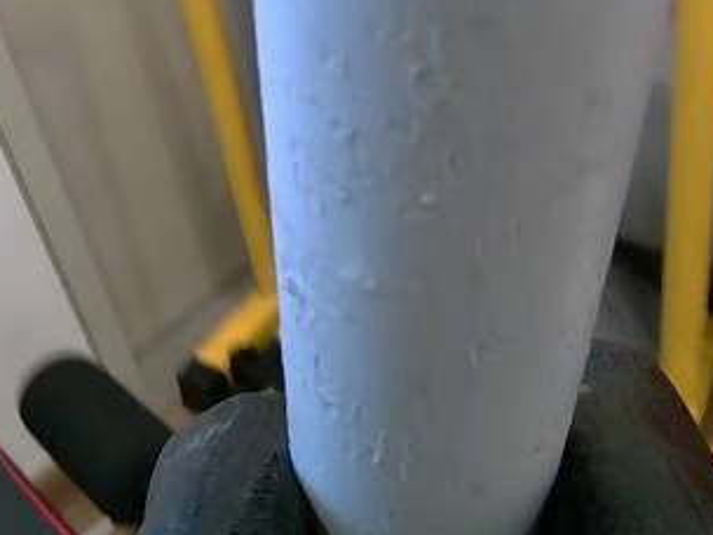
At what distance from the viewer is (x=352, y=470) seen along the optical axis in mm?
70

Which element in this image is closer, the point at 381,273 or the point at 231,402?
the point at 381,273

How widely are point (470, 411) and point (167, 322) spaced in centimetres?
112.0

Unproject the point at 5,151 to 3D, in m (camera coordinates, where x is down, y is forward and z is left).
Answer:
(-0.109, 0.872, 0.330)

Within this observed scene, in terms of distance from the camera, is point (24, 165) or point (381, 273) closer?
point (381, 273)

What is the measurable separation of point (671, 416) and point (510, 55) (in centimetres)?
3.9

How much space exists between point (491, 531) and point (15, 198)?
2.934ft

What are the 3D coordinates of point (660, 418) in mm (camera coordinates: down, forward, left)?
(12, 78, -24)

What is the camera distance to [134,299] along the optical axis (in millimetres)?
1099

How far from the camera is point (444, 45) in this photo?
0.170 feet

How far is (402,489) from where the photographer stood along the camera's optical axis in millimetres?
70

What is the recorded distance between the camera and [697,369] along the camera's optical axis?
89.6cm

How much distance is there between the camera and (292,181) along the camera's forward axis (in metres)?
0.060

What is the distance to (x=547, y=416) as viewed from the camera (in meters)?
0.069

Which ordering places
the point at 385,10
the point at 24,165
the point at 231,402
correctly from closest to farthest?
the point at 385,10, the point at 231,402, the point at 24,165

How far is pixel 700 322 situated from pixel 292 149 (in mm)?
847

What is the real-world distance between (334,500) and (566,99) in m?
0.036

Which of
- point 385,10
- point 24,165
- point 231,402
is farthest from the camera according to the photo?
point 24,165

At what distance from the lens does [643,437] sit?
7.6 centimetres

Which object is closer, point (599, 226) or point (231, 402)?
point (599, 226)

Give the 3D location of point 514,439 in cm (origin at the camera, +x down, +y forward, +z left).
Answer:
(1.2, 6.8, -1.1)

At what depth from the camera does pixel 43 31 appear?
870 millimetres
